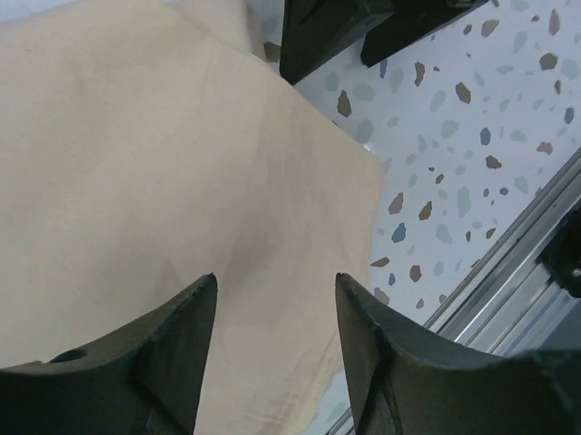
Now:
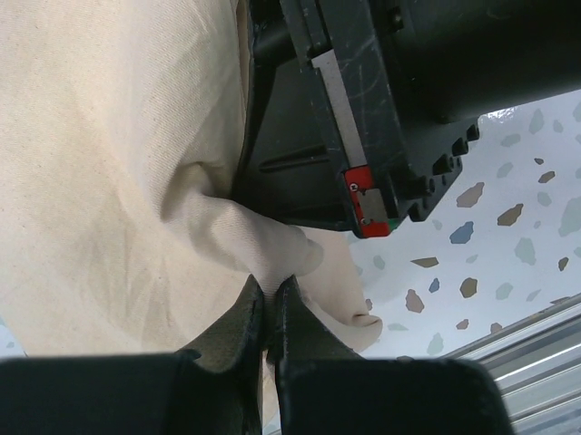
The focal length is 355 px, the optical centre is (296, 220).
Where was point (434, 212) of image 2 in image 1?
[376, 222]
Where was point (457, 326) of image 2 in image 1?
[417, 306]
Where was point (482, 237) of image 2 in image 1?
[413, 232]
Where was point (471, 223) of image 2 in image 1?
[403, 223]
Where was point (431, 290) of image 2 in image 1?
[390, 283]
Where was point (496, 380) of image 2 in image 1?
[455, 340]
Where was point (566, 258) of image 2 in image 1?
[469, 232]
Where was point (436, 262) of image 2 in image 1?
[387, 260]
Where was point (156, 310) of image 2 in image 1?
hidden
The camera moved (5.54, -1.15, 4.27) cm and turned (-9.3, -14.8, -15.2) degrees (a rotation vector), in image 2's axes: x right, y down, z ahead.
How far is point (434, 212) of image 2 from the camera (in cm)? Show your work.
Match in image 1: (376, 222)
Lens distortion: small
With the camera's turn undone = (376, 222) rotated by (9.3, 14.8, 15.2) degrees = (485, 198)
Disparity in x = 485 − 434 = 51 px
Pixels from centre = 485 − 296 = 189 px
Depth = (focal length × move right − pixels from centre × move ahead) / disparity = (355 × 5.54 − 189 × 4.27) / 51 = (1966.7 − 807.03) / 51 = 1159.67 / 51 = 22.7 cm
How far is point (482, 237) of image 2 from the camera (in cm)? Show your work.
Match in image 1: (413, 232)
Lens distortion: small
With the camera's turn undone = (413, 232) rotated by (9.3, 14.8, 15.2) degrees = (525, 220)
Disparity in x = 525 − 482 = 43 px
Pixels from centre = 525 − 296 = 229 px
Depth = (focal length × move right − pixels from centre × move ahead) / disparity = (355 × 5.54 − 229 × 4.27) / 43 = (1966.7 − 977.83) / 43 = 988.87 / 43 = 23.0 cm
